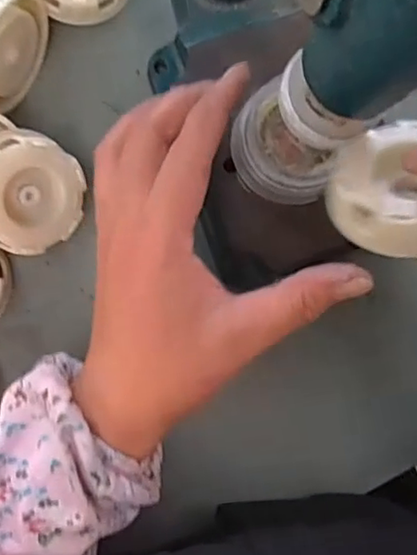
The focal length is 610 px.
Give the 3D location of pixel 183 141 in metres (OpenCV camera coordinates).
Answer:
(-0.011, -0.058, 0.262)

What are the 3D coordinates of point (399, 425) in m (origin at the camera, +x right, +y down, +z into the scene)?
(0.116, 0.090, 0.371)

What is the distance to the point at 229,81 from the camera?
0.884ft

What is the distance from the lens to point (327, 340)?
0.368 meters

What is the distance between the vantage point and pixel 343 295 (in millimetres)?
259

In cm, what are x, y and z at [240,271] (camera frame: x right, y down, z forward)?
(1.8, -0.3, 35.1)

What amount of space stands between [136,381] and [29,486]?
65mm

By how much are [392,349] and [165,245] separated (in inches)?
7.31

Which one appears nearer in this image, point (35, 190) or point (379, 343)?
point (35, 190)

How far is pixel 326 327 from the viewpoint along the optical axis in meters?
0.369

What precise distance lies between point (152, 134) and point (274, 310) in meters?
0.097

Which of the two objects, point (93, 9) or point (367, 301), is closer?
point (93, 9)

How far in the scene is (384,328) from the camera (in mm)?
373

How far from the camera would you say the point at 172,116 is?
279 mm

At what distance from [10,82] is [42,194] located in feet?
0.210

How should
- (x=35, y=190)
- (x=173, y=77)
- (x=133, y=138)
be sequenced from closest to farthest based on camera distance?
(x=133, y=138) < (x=35, y=190) < (x=173, y=77)

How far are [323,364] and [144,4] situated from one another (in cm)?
24.0

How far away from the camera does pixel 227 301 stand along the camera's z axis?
26.0cm

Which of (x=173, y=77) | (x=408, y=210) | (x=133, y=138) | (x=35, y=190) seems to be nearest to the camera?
(x=408, y=210)

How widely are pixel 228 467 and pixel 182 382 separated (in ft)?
0.378

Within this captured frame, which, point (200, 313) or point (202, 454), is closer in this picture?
point (200, 313)

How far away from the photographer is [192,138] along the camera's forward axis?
0.261m

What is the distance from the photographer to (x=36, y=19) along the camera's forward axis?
1.080ft
